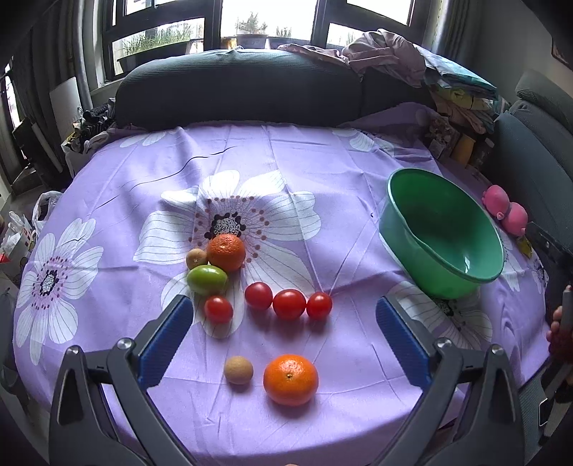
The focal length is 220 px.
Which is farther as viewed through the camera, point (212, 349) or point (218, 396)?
point (212, 349)

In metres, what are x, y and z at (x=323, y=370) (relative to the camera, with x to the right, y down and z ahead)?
(0.033, 0.124, 0.172)

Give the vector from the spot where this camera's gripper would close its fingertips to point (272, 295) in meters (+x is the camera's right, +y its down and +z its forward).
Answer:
(-0.014, 0.026, 0.080)

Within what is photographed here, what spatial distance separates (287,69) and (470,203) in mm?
542

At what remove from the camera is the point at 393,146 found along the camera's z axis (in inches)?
18.67

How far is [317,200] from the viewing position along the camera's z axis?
0.290 m

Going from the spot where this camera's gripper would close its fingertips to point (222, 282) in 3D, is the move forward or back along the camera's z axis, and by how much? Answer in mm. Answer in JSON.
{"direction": "forward", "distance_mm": 78}

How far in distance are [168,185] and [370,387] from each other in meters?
0.387

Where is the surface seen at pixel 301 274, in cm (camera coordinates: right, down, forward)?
(1.5, 4.4, 24.2)

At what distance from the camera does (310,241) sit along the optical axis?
0.840 ft

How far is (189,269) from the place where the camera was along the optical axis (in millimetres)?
228

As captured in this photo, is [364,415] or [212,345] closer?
[364,415]

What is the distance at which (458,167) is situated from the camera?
546 millimetres

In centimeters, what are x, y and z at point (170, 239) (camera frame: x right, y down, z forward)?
(-14.4, 0.6, 24.3)

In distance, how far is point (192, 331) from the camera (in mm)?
183

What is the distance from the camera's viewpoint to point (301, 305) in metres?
0.202

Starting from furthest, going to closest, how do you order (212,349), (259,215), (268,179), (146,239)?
1. (268,179)
2. (259,215)
3. (146,239)
4. (212,349)

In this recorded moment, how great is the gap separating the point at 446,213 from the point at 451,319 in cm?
18.9

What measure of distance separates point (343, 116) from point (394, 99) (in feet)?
0.606

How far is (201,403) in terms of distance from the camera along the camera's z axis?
0.129 metres

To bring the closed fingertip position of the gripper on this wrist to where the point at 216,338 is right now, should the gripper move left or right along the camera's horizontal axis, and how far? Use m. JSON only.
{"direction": "left", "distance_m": 0.068}

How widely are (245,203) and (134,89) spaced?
22.75 inches

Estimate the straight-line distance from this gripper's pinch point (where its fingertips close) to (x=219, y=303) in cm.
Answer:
9.3

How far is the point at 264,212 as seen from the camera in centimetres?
27.6

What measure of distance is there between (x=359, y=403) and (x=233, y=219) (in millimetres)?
246

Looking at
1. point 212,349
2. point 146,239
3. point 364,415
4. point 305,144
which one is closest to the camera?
point 364,415

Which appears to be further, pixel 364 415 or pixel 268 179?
pixel 268 179
